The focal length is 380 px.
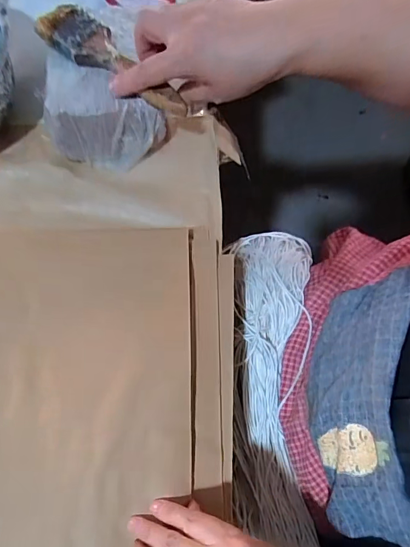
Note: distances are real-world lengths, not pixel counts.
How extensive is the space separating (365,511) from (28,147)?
492 millimetres

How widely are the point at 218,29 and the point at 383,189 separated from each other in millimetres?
1054

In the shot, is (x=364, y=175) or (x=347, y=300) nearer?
(x=347, y=300)

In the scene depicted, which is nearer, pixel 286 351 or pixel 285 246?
pixel 286 351

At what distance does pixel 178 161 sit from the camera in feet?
1.484

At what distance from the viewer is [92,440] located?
0.284 m

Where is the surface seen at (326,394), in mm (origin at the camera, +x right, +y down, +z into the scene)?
(108, 114, 331)

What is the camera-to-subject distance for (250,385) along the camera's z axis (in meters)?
0.429

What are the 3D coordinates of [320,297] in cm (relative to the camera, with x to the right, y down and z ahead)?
(12.8, 3.7, 44.2)

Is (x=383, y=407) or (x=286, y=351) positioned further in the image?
(x=286, y=351)

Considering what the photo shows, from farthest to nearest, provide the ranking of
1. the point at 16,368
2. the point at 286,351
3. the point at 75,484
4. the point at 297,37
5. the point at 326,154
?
the point at 326,154 → the point at 286,351 → the point at 297,37 → the point at 16,368 → the point at 75,484

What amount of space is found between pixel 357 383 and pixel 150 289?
0.197 metres

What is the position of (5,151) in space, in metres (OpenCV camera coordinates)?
(-0.224, -0.123, 0.457)

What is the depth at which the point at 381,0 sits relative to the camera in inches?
14.65

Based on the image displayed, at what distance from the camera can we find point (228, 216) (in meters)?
1.267

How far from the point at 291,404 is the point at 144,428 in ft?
0.581

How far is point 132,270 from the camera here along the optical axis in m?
0.366

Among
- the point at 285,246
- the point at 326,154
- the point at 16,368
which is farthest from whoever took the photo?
the point at 326,154

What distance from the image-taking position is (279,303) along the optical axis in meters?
0.435

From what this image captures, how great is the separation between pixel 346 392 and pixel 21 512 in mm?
282

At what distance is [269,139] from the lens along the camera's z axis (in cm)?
114.4

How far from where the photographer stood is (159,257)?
382 mm

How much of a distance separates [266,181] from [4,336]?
1.017 m
